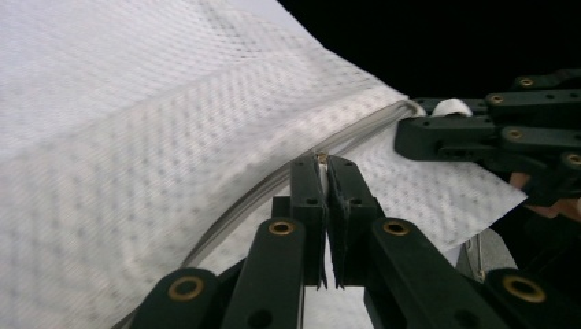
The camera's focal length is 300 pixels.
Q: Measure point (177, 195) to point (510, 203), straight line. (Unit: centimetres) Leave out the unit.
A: 17.3
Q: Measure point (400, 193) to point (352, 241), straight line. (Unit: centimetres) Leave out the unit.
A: 9.9
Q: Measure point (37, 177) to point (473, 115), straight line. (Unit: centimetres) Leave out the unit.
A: 20.7
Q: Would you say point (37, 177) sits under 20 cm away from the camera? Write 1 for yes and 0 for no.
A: 1
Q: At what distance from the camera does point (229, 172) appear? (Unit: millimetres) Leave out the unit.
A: 118
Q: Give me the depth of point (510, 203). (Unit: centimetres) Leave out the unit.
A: 16.4
